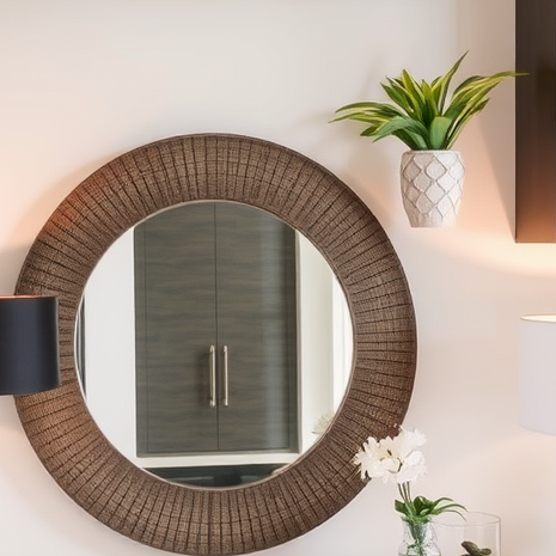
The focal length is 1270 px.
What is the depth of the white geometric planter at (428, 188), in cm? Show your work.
Endpoints: (432, 150), (432, 227)
Physical size ~ 14.7 cm
Size in pixels = 227 - 150 = 77 px
Distance = focal length * physical size / size in pixels = 1270 * 14.7 / 77 = 242.5 cm
